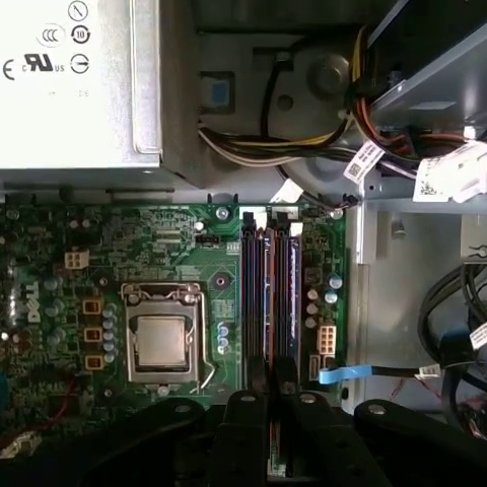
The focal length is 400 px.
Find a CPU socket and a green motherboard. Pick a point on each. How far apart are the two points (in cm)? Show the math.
CPU socket: pixel (166, 319), depth ≈ 25.5 cm
Green motherboard: pixel (112, 299), depth ≈ 25.7 cm
Difference across the image ≈ 3.8 cm
Depth difference = 25.7 - 25.5 = 0.2 cm
Straight-line distance = √(difference across the image² + depth difference²) = √(3.8² + 0.2²) = 3.8 cm
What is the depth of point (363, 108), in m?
0.208
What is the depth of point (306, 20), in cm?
23.5
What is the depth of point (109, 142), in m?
0.109
